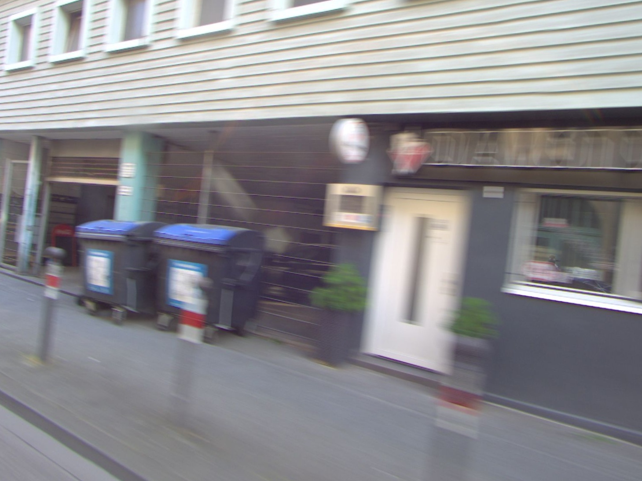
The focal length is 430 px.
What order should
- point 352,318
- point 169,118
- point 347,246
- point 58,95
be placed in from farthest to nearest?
point 58,95 > point 169,118 > point 347,246 > point 352,318

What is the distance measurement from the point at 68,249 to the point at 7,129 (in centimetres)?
352

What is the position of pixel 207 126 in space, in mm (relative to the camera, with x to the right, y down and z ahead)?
(-1673, -1615, 6453)

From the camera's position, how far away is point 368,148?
17.7ft

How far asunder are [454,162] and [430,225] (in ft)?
2.63

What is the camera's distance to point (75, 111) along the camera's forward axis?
8.35m

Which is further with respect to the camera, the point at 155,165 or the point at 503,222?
the point at 155,165

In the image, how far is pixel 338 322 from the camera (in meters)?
5.09

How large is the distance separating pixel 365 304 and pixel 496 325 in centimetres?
152

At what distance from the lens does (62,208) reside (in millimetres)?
12415

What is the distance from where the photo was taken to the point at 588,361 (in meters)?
4.13

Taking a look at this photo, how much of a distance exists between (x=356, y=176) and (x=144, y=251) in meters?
3.22

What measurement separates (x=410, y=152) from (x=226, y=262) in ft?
8.41

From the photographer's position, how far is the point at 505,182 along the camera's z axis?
4.51 meters

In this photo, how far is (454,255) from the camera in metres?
5.05

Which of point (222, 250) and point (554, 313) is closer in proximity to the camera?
point (554, 313)

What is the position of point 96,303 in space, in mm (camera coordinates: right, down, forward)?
(-3275, 890, 6369)

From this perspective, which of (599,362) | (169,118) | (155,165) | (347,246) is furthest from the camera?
(155,165)

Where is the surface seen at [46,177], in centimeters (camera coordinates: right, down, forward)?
(-748, -165, 1198)

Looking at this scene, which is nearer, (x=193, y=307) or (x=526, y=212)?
(x=526, y=212)

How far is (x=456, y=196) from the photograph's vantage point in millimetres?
5033

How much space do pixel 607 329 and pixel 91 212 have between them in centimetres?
1583

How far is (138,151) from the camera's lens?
7.70 m
